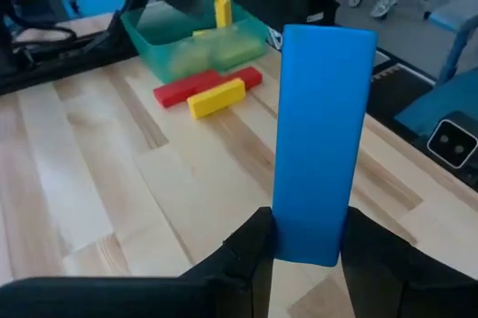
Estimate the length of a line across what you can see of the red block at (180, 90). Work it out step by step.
Actual span ~ 9.1 cm
Edges: (157, 99), (220, 75)
Span in pixels = sqrt((220 - 157)**2 + (99 - 75)**2) = 67 px
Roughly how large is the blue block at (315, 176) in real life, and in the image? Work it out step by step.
Actual span ~ 7.1 cm
Edges: (307, 263), (331, 26)
Span in pixels = sqrt((331 - 307)**2 + (263 - 26)**2) = 238 px
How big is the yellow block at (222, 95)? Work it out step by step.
Actual span ~ 7.6 cm
Edges: (190, 109), (244, 87)
Span in pixels = sqrt((244 - 190)**2 + (109 - 87)**2) = 58 px
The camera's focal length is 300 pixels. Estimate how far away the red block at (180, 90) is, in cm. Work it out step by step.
Depth = focal length * actual span / span in pixels = 300 * 9.1 / 67 = 40.7 cm
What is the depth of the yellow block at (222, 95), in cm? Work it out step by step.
Depth = focal length * actual span / span in pixels = 300 * 7.6 / 58 = 39.3 cm
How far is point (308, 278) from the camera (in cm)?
24.7
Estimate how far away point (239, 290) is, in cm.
4.8
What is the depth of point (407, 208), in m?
0.29
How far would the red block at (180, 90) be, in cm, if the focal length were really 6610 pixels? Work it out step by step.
Depth = focal length * actual span / span in pixels = 6610 * 9.1 / 67 = 897.8 cm
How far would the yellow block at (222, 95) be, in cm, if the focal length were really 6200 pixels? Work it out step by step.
Depth = focal length * actual span / span in pixels = 6200 * 7.6 / 58 = 812.4 cm
